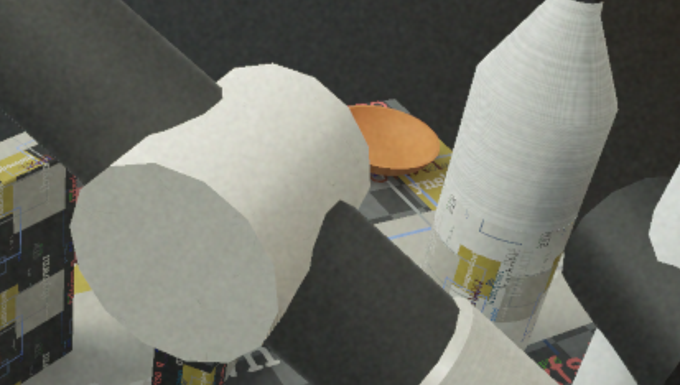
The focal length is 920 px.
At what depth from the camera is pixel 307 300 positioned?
0.822 feet

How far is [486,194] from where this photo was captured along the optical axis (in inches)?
21.97

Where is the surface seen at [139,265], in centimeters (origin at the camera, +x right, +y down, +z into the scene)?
(-5.3, 1.9, 24.5)

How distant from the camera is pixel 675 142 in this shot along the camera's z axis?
2.663m

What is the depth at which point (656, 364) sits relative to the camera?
443mm

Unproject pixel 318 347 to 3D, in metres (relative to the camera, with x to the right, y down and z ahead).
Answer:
(-0.006, 0.043, 0.256)

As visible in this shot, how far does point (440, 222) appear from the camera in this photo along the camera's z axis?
60.1cm

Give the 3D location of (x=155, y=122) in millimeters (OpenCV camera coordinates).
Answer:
(-49, -19, 247)

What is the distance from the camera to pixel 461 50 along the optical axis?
2.931m

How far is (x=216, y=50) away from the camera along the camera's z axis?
2.640 m

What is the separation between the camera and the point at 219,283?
0.779ft

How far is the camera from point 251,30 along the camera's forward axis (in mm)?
2785
